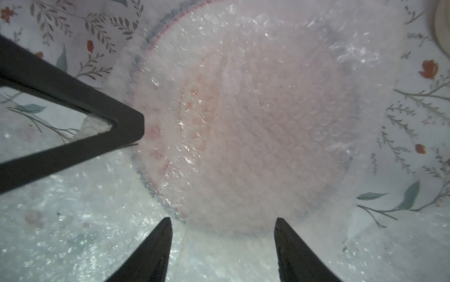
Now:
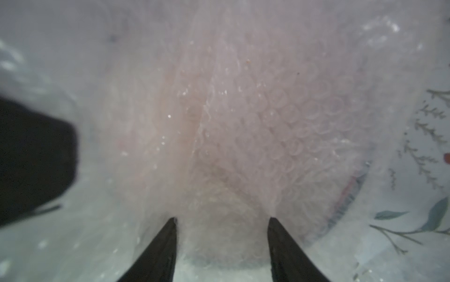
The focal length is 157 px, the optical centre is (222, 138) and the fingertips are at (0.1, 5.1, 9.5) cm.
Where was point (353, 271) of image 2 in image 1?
[342, 244]
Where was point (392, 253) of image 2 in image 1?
[375, 228]
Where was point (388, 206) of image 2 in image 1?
[371, 189]
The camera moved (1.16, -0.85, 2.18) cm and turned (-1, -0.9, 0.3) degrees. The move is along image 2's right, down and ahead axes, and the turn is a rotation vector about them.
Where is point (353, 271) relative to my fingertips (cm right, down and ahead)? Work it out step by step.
In image 1: (342, 244)
Lens distortion: small
Corrected for the turn = (342, 244) rotated by (1, 0.9, -0.3) degrees = (345, 241)
Shift in y = 241 - 271 = -30 px
Pixels from centre = 241 - 138 = 103 px
Depth = (focal length * move down - pixels from centre * move ahead) / shift = (157 * (-0.85) - 103 * 2.18) / (-30) = (-133.45 - 224.54) / (-30) = -357.99 / (-30) = 11.9 cm
Right of the camera ≈ 9.9 cm
Down from the camera ≈ 9.4 cm
From the fingertips = (right, down, depth) - fingertips = (9.9, 9.4, 11.9) - (0.1, 5.1, 9.5) = (9.8, 4.3, 2.4) cm
If I closed now, would that point be between the fingertips? no
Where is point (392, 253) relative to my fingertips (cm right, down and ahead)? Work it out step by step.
In image 1: (375, 228)
Lens distortion: small
Corrected for the turn = (375, 228) rotated by (1, 0.9, -0.3) degrees = (379, 225)
Shift in y = 225 - 253 = -28 px
Pixels from centre = 225 - 138 = 87 px
Depth = (focal length * move down - pixels from centre * move ahead) / shift = (157 * (-0.85) - 87 * 2.18) / (-28) = (-133.45 - 189.66) / (-28) = -323.11 / (-28) = 11.5 cm
Right of the camera ≈ 12.5 cm
Down from the camera ≈ 7.9 cm
From the fingertips = (right, down, depth) - fingertips = (12.5, 7.9, 11.5) - (0.1, 5.1, 9.5) = (12.4, 2.8, 2.0) cm
If I closed now, would that point be between the fingertips? no
